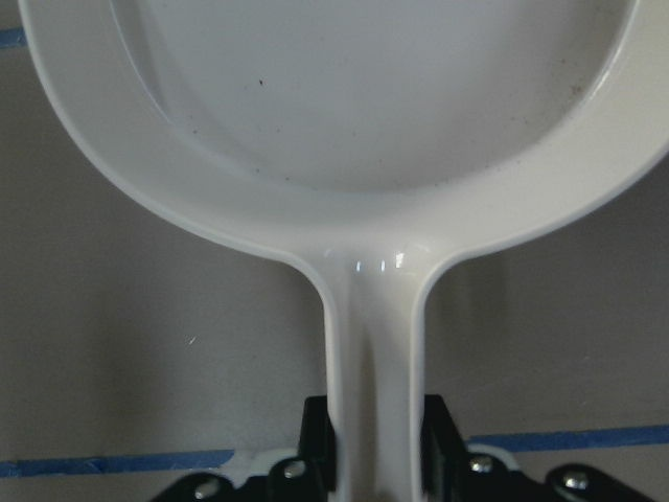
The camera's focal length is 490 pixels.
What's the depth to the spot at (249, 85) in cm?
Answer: 19.7
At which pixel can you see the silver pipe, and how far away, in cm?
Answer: no silver pipe visible
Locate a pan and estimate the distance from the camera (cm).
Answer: (345, 105), 19.8 cm
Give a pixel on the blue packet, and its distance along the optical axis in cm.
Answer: not visible
